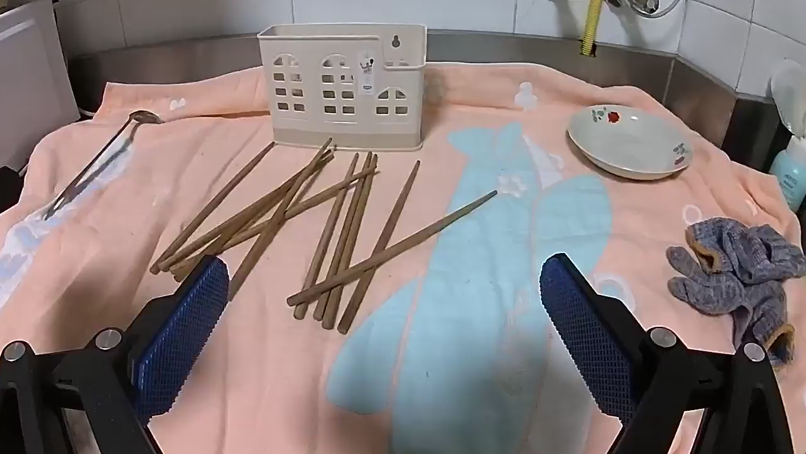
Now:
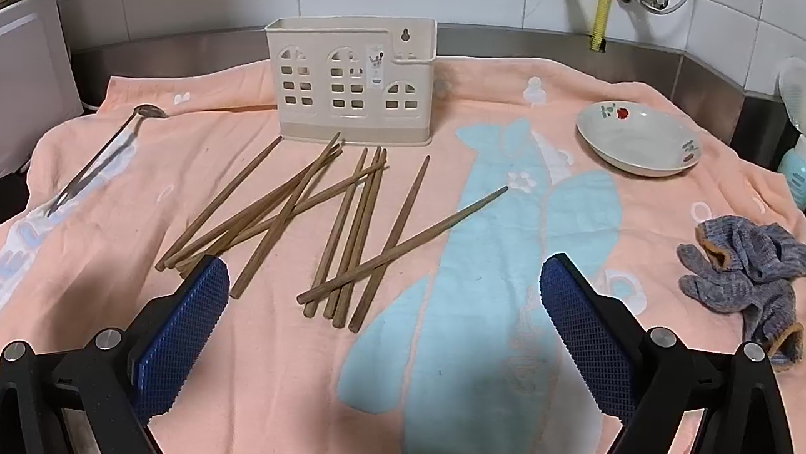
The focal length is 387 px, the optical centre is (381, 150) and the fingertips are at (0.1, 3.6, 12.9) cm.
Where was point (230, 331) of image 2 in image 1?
[224, 332]
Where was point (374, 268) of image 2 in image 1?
[364, 270]
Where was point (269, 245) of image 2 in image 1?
[261, 248]
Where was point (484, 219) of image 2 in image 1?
[475, 222]
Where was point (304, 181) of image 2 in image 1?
[296, 186]
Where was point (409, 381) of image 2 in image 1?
[398, 382]
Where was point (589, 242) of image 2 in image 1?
[581, 245]
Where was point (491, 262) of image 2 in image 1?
[480, 265]
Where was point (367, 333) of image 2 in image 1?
[356, 334]
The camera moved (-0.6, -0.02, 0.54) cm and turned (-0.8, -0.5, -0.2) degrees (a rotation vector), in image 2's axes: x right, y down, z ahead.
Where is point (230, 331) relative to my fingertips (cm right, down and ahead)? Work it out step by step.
In image 1: (224, 332)
Lens distortion: too large to triangulate
Depth by eye ~ 24.2 cm
Right of the camera ~ -10.9 cm
Down from the camera ~ 13.1 cm
From the fingertips = (right, down, depth) - fingertips = (-10.9, 13.1, 24.2) - (0.1, 3.6, 12.9) = (-11.0, 9.5, 11.3) cm
Would closing now pinch that exact spot? no
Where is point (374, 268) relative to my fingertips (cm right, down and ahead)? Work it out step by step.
In image 1: (364, 270)
Lens distortion: small
With the camera's turn undone = (364, 270) rotated by (0.8, 0.5, 0.2) degrees = (367, 264)
Disparity in x = 367 - 374 = -7 px, too small to triangulate
Depth by eye ~ 29.8 cm
Right of the camera ~ -0.5 cm
Down from the camera ~ 9.4 cm
From the fingertips = (right, down, depth) - fingertips = (-0.5, 9.4, 29.8) - (0.1, 3.6, 12.9) = (-0.6, 5.8, 16.9) cm
Would closing now pinch that exact spot? no
